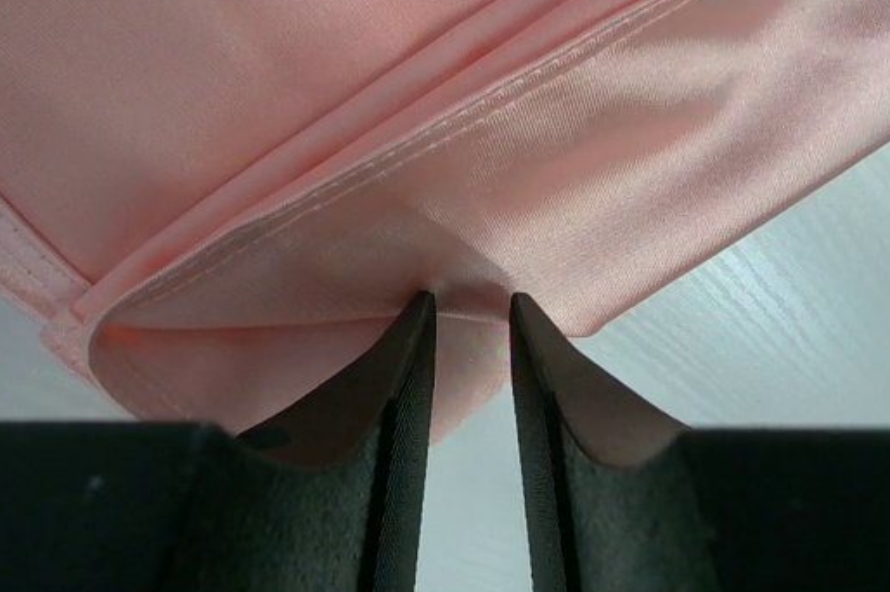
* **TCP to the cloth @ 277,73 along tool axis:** 0.016 m.
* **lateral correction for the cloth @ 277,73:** Left 0.033 m.
